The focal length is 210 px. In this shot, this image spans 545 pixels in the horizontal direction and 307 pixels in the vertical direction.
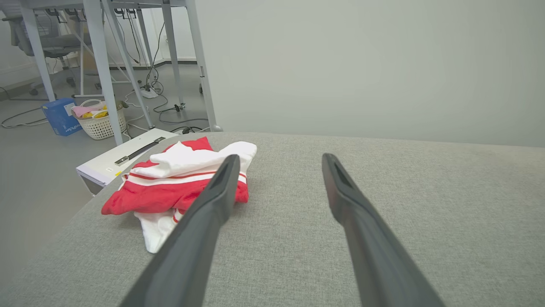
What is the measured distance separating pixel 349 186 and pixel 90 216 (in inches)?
14.83

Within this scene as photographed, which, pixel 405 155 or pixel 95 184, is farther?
pixel 95 184

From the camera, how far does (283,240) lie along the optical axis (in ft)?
0.80

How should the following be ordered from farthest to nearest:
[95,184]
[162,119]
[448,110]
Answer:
[162,119] > [95,184] > [448,110]

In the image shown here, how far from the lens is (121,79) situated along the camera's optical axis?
2223mm

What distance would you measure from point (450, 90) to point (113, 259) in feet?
2.65

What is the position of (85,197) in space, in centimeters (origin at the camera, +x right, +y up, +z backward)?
(-76.1, -20.8, -82.1)

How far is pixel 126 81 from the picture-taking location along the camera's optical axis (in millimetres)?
2192

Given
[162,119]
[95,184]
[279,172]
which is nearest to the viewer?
[279,172]

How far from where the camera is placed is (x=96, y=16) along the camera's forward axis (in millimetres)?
766

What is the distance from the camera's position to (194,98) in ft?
5.83

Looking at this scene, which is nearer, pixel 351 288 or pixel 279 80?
pixel 351 288

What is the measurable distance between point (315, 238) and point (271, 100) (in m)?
0.51

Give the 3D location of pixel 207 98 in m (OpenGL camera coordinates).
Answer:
(-0.227, 0.170, -0.727)

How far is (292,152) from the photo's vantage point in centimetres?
40.0

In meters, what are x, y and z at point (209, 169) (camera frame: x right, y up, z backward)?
(-0.079, -0.029, -0.260)

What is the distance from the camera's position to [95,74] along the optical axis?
6.693 ft

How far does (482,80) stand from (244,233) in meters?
0.72

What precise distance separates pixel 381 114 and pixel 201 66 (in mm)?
586

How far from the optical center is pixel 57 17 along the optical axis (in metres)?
1.82

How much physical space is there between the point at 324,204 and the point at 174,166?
7.93 inches

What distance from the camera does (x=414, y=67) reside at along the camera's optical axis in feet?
1.80

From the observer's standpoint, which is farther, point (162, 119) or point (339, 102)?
point (162, 119)
